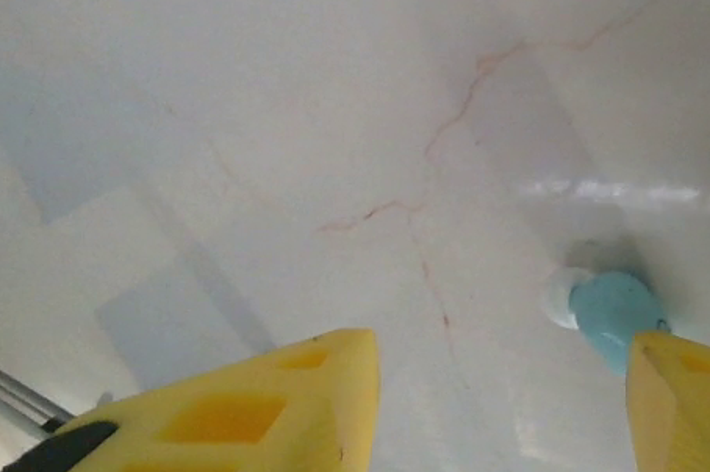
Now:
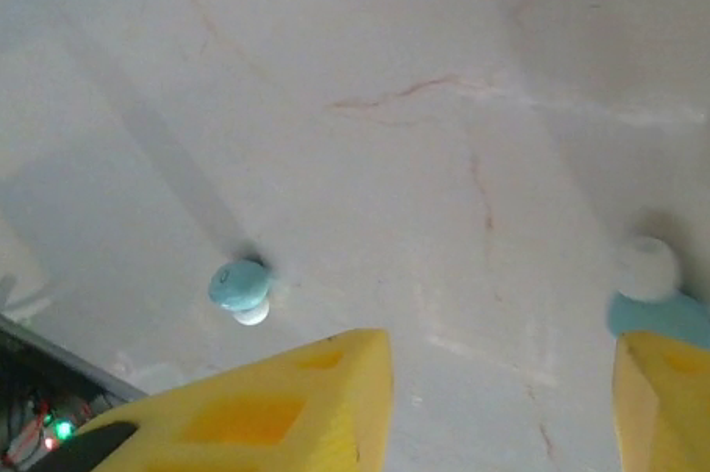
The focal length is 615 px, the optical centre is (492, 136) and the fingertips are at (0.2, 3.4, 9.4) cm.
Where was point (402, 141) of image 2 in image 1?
[372, 255]
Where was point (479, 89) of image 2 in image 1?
[416, 210]
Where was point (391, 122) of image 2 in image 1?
[362, 240]
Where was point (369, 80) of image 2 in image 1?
[342, 208]
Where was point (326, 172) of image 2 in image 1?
[323, 284]
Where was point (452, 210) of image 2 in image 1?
[418, 310]
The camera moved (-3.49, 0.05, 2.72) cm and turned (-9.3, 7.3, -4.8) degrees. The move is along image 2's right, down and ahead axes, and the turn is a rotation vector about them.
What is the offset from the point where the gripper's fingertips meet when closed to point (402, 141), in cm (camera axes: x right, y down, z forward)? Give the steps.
In image 1: (372, 255)
Lens distortion: small
Without the rotation = (372, 255) rotated by (9.3, -7.3, 4.8) degrees = (285, 142)
Shift in x = 285 - 402 = -117 px
Pixels from centre = 285 - 492 = -207 px
Depth = (focal length * move right - pixels from centre * move ahead) / shift = (615 * (-3.49) - (-207) * 2.72) / (-117) = (-2146.35 - (-563.04)) / (-117) = -1583.31 / (-117) = 13.5 cm
Right of the camera = (x - centre x) * depth / focal length = (402 - 492) * 13.5 / 615 = -2.0 cm
Down from the camera = (y - centre y) * depth / focal length = (141 - 136) * 13.5 / 615 = 0.1 cm
Offset = (right, down, depth) - fingertips = (-2.0, 0.1, 13.5) - (0.2, 3.4, 9.4) = (-2.2, -3.3, 4.1) cm
If I closed now, would that point be between the fingertips? no
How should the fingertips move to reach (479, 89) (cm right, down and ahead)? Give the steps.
In image 1: (416, 210)
Lens distortion: small
Without the rotation = (416, 210) rotated by (9.3, -7.3, 4.8) degrees = (333, 100)
Shift in x = 333 - 479 = -146 px
Pixels from centre = 333 - 492 = -159 px
Depth = (focal length * move right - pixels from centre * move ahead) / shift = (615 * (-3.49) - (-159) * 2.72) / (-146) = (-2146.35 - (-432.48)) / (-146) = -1713.87 / (-146) = 11.7 cm
Right of the camera = (x - centre x) * depth / focal length = (479 - 492) * 11.7 / 615 = -0.2 cm
Down from the camera = (y - centre y) * depth / focal length = (89 - 136) * 11.7 / 615 = -0.9 cm
Offset = (right, down, depth) - fingertips = (-0.2, -0.9, 11.7) - (0.2, 3.4, 9.4) = (-0.4, -4.3, 2.3) cm
If I closed now, would that point be between the fingertips? no
